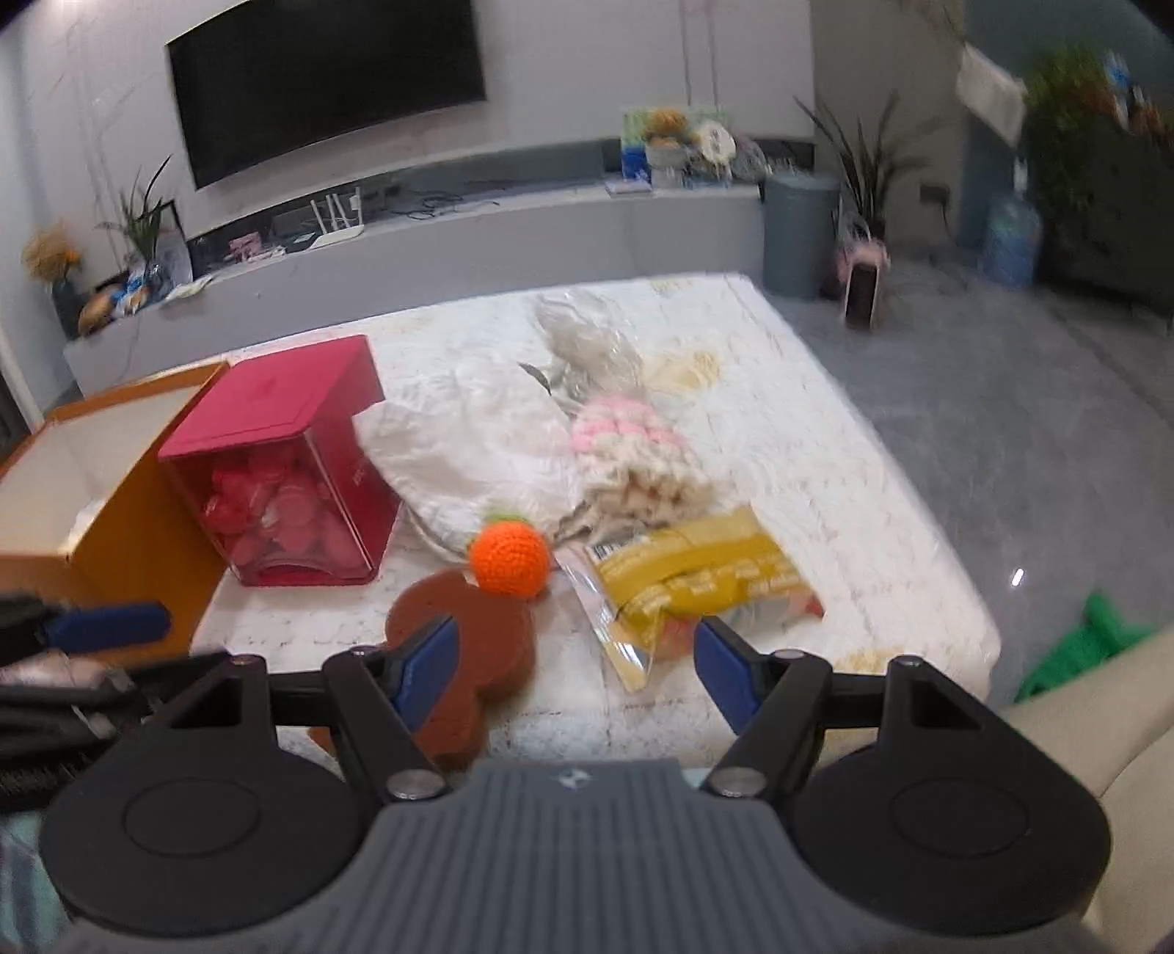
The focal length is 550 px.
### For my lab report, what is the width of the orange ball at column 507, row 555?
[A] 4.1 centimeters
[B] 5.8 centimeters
A

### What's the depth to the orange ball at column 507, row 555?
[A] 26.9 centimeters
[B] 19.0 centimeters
A

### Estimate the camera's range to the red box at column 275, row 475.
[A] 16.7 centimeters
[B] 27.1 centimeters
B

